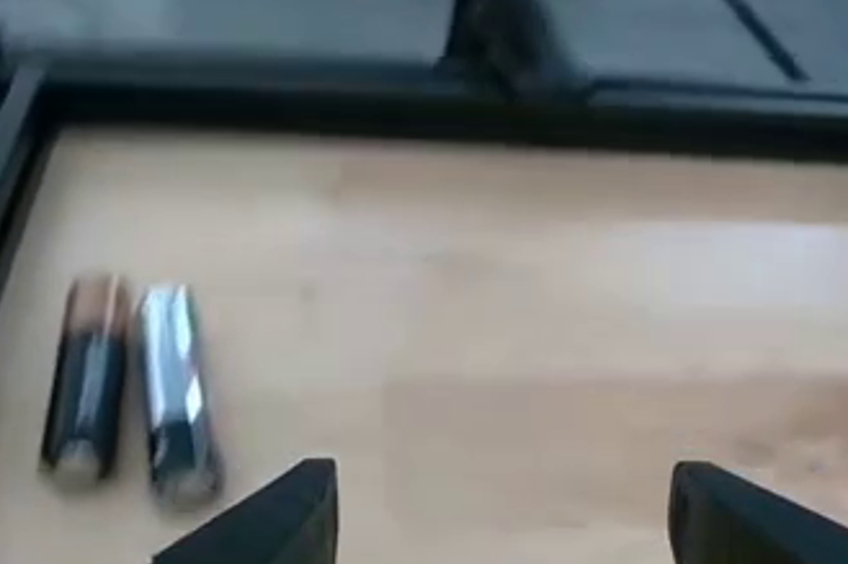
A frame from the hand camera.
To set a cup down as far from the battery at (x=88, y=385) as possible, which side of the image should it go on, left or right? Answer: right
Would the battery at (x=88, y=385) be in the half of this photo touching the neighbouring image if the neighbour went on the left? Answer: yes
